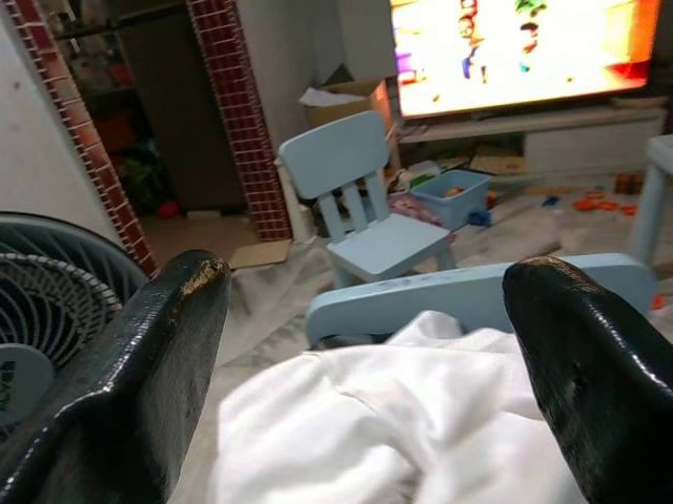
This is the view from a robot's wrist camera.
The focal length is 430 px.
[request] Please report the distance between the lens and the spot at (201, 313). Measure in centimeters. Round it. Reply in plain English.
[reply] The distance between the lens and the spot at (201, 313) is 8 centimeters.
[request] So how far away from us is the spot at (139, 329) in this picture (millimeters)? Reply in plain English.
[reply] The spot at (139, 329) is at a depth of 64 millimeters.
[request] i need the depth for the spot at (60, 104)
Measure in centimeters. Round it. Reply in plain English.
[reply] From where the picture was taken, the spot at (60, 104) is about 92 centimeters away.
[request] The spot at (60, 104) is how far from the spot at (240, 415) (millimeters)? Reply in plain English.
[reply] The estimated distance from the spot at (60, 104) to the spot at (240, 415) is 917 millimeters.
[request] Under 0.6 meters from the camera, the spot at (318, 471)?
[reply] Yes
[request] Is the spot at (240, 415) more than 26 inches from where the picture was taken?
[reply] No
